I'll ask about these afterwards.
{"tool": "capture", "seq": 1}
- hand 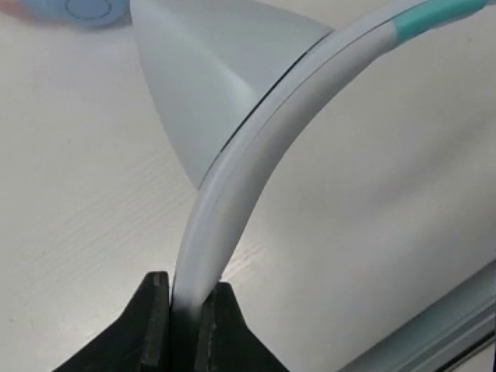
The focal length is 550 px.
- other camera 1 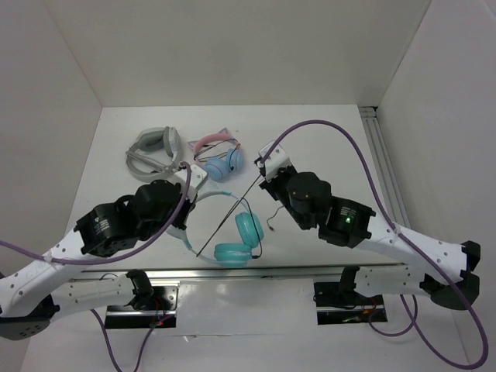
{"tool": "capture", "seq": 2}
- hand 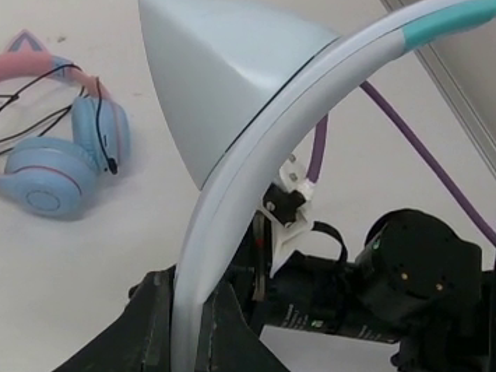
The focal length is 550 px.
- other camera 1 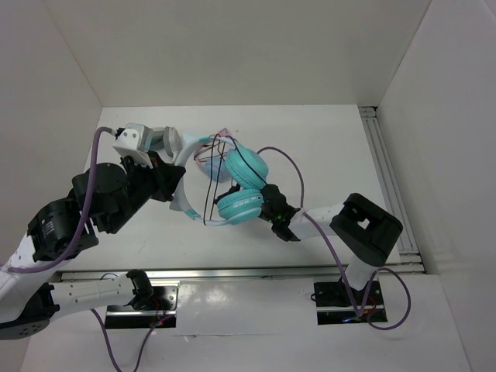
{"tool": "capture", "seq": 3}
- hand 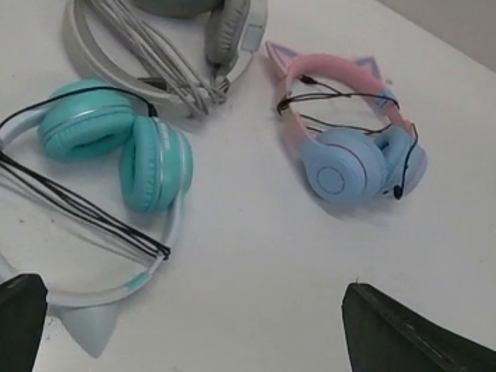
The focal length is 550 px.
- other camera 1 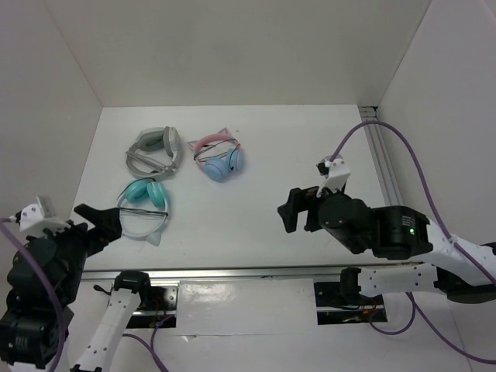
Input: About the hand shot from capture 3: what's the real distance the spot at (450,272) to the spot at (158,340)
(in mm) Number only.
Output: 385
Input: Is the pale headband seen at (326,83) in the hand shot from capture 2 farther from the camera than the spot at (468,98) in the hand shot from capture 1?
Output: no
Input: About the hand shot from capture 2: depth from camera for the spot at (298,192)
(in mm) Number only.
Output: 345
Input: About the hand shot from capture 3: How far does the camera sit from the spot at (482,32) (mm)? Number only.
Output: 856
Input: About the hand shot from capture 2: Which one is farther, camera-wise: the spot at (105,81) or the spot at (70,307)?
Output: spot at (105,81)
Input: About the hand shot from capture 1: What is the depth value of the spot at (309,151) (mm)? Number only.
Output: 415
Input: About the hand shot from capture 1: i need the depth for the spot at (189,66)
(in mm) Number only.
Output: 134
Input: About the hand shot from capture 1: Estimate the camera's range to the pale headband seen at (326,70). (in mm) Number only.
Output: 122
